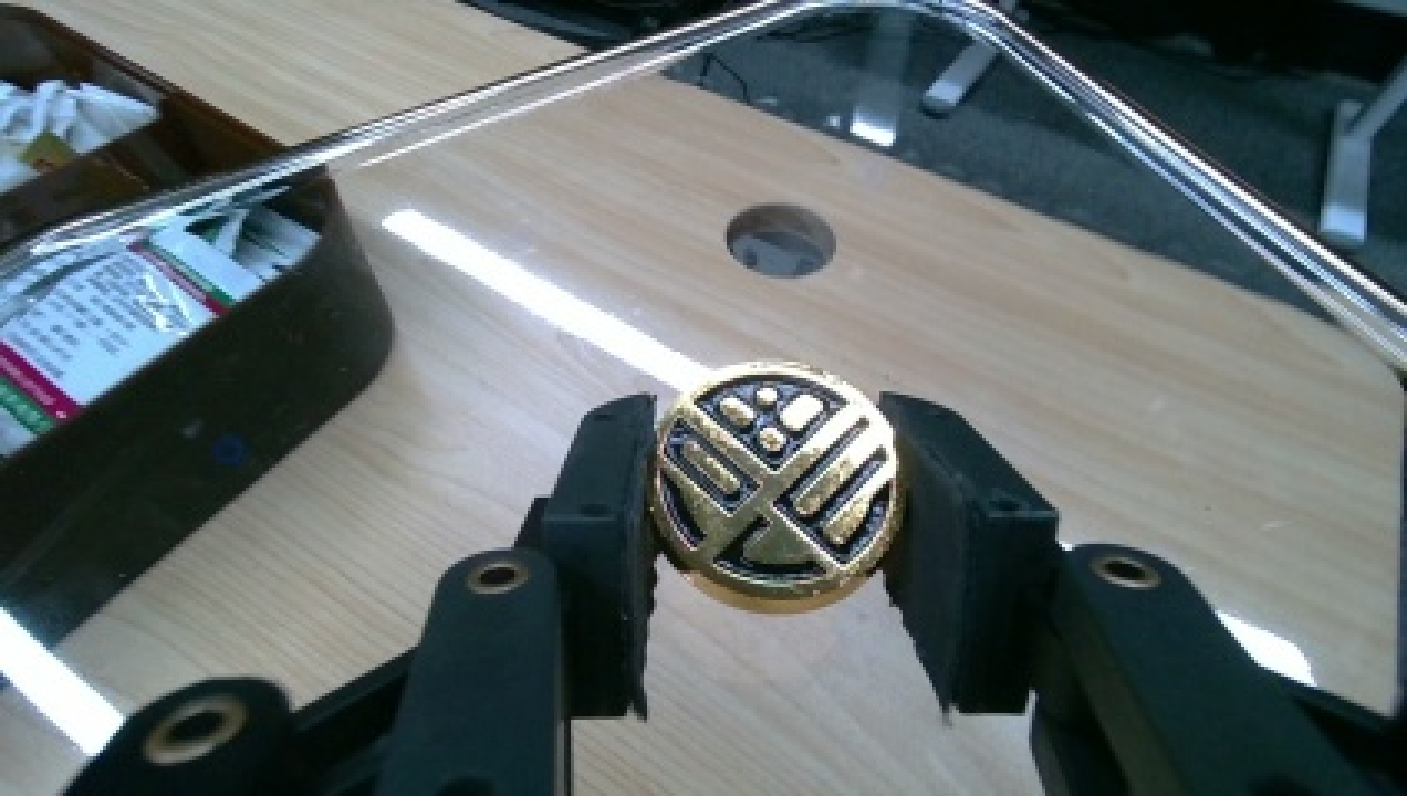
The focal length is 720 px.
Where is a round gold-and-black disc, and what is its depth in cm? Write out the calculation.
Pixel: (774, 482)
Opposite edges: (776, 366), (776, 608)
Size in pixels = 608 − 366 = 242 px
Physical size ≈ 3.0 cm
Depth = focal length × physical size ÷ size in pixels = 720 × 3.0 ÷ 242 = 8.9 cm
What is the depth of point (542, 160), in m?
0.358
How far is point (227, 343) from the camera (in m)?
0.213
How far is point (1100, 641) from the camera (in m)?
0.059
